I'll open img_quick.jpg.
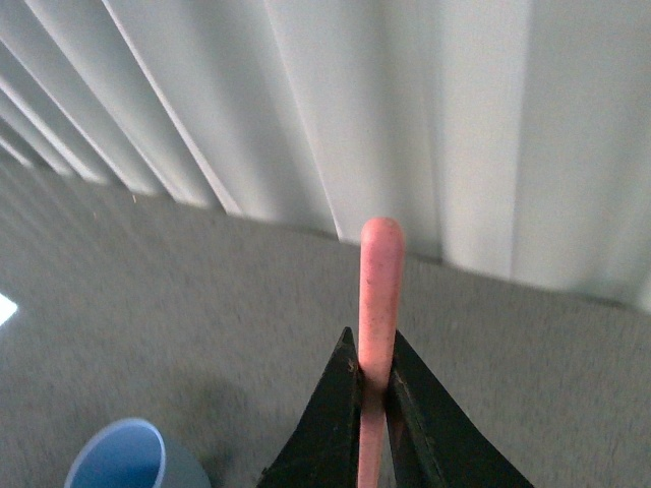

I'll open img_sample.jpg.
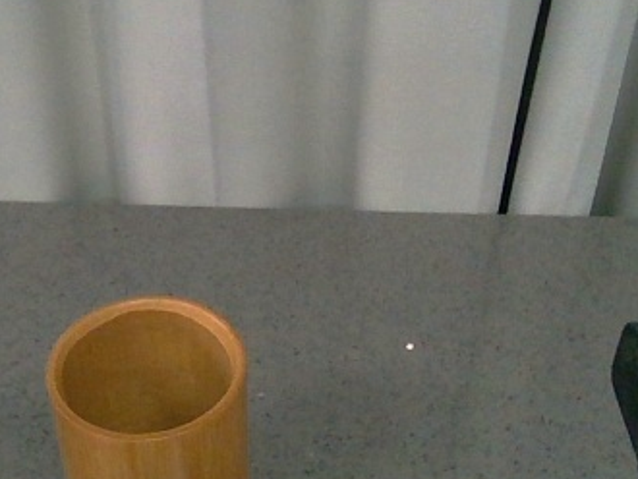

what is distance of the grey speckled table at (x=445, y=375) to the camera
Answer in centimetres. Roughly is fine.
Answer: 50
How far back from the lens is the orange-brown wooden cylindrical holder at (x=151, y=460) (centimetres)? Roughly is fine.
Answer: 28
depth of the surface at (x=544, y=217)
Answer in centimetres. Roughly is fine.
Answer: 66
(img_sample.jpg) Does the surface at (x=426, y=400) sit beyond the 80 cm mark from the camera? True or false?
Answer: false
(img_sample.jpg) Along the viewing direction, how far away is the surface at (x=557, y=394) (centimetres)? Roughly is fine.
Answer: 50
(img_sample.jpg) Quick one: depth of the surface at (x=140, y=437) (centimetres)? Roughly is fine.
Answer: 28
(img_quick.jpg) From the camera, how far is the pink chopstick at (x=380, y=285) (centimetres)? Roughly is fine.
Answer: 7
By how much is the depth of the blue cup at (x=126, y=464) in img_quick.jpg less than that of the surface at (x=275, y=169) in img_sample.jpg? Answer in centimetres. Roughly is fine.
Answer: 30
